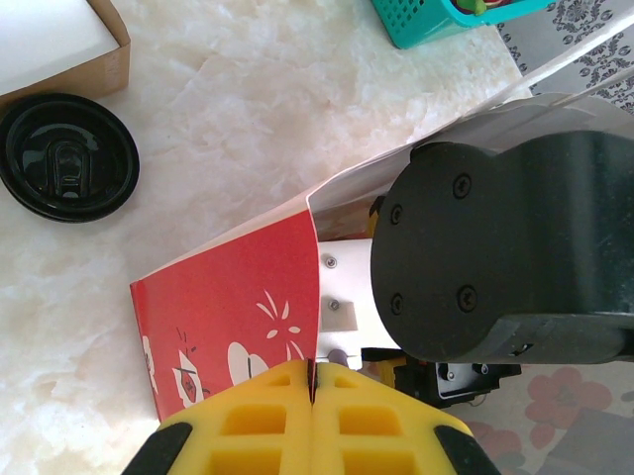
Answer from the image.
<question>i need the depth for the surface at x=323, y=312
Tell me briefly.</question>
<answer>18.5 cm from the camera.</answer>
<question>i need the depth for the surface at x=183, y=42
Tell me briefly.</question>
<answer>37.0 cm from the camera.</answer>
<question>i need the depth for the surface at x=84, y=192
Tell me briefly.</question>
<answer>28.9 cm from the camera.</answer>
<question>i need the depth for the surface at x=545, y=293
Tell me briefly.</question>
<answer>7.0 cm from the camera.</answer>
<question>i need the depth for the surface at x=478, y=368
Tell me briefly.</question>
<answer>20.8 cm from the camera.</answer>
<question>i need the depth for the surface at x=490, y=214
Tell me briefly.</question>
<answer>8.3 cm from the camera.</answer>
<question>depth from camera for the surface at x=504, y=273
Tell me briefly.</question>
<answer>7.8 cm from the camera.</answer>
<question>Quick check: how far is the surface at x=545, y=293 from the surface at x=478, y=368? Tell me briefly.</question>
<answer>Somewhere around 15.7 cm.</answer>
